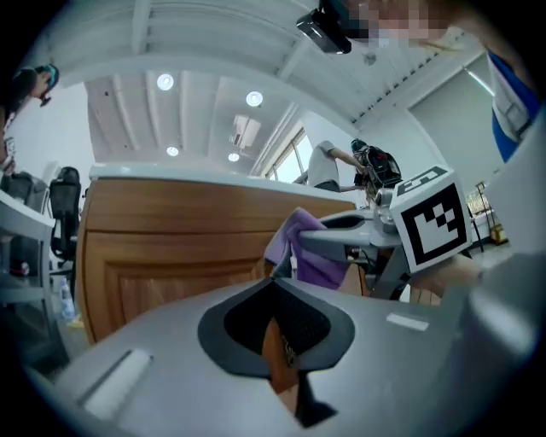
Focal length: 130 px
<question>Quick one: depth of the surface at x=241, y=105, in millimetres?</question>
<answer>3844</answer>
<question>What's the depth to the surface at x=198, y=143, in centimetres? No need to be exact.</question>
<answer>510</answer>
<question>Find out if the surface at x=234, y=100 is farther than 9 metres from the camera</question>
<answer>no</answer>
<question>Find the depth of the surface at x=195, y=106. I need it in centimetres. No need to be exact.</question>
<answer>345</answer>
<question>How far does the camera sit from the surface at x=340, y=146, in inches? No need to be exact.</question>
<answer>107</answer>
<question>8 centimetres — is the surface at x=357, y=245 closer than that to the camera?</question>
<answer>no</answer>
